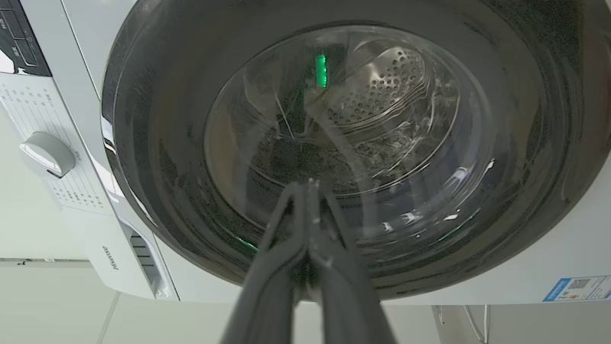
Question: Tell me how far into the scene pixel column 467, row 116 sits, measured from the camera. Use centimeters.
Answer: 38.4 cm.

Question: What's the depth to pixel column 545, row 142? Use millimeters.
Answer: 366 mm.

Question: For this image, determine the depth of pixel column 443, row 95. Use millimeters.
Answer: 380 mm.

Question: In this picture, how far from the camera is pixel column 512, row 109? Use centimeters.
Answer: 35.5 cm.

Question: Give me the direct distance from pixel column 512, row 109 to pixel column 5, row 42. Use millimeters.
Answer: 494 mm.

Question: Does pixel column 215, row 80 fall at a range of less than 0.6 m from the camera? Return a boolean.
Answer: True

